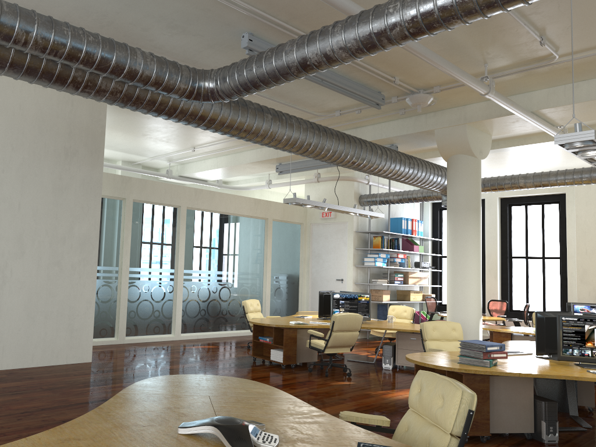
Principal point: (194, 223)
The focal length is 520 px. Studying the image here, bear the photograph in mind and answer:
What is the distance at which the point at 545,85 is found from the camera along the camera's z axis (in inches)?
291

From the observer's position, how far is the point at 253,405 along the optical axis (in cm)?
336

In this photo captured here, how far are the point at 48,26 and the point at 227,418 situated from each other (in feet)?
11.2

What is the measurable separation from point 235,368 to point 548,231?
16100 millimetres

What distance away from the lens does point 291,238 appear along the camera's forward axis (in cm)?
1435

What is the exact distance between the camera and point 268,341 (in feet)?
29.5

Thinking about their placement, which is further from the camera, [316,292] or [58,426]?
[316,292]

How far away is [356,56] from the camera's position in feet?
13.7

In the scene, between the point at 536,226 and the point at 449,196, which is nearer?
the point at 449,196

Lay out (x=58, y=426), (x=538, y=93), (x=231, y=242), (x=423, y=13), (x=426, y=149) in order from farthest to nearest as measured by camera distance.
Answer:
(x=231, y=242), (x=426, y=149), (x=538, y=93), (x=423, y=13), (x=58, y=426)

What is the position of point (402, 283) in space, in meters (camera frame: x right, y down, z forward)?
(5.57, 1.60, 13.86)

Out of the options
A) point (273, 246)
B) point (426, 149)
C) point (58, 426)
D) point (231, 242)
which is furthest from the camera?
point (273, 246)

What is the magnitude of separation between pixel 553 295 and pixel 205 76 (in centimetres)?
1885

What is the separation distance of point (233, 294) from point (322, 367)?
4313 millimetres

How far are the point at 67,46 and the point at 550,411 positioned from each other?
5.94m

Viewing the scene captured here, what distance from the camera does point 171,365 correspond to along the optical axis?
28.1ft

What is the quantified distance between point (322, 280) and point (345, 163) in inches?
263

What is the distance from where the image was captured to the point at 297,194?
18.5m

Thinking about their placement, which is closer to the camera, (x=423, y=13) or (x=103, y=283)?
(x=423, y=13)

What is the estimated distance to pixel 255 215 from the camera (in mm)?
13375

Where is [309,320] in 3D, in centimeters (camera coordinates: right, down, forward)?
(213, 181, 961)

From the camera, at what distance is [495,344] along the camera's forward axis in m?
5.39

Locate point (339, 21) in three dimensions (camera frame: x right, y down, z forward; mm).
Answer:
(1182, -1659, 4234)
